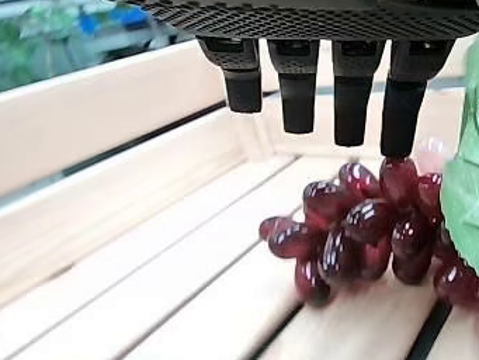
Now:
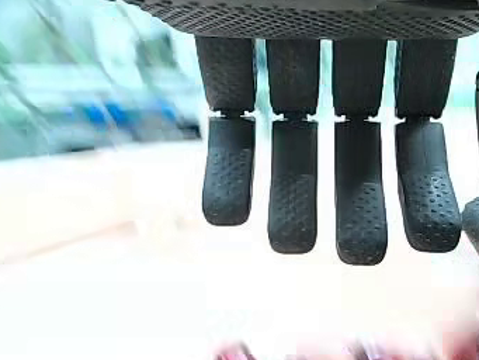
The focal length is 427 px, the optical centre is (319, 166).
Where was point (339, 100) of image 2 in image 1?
on the gripper
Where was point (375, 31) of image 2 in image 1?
on the gripper
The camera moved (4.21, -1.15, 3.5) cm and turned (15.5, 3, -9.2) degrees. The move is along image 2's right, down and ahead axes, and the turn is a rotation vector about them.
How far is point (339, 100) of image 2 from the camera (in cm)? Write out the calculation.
Match in image 1: it moves with the camera, so can't triangulate
Estimated depth ≈ 13.1 cm
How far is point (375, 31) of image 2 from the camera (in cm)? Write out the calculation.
Match in image 1: it moves with the camera, so can't triangulate
Estimated depth ≈ 9.1 cm
